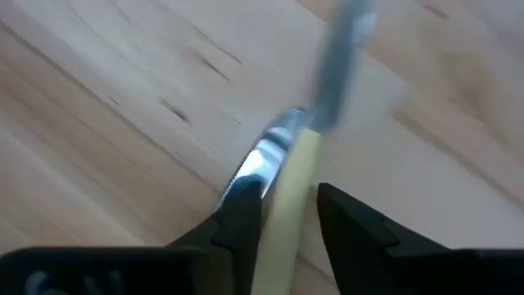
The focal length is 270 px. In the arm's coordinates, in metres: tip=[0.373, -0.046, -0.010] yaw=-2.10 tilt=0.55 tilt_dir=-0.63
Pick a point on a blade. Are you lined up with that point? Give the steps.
Blade: pixel (354, 23)
Spot straight below the gripper: (293, 193)
Offset right in the picture ≈ 0.028 m
Offset up in the picture ≈ 0.075 m
Picture right, in the arm's axes = (cos(yaw), sin(yaw)) = (cos(-2.10), sin(-2.10)) = (-0.505, -0.863)
Picture up, in the arm's axes = (-sin(yaw), cos(yaw)) = (0.863, -0.505)
Move = offset right * picture right + offset up * picture up = 0.028 * (-0.505, -0.863) + 0.075 * (0.863, -0.505) = (0.051, -0.062) m
New position = tip + move = (0.373, -0.046) + (0.051, -0.062) = (0.424, -0.108) m
Distance to move = sqrt(0.051^2 + (-0.062)^2) = 0.080 m
Lined up (within 0.02 m)? 0.080 >= 0.02, so no
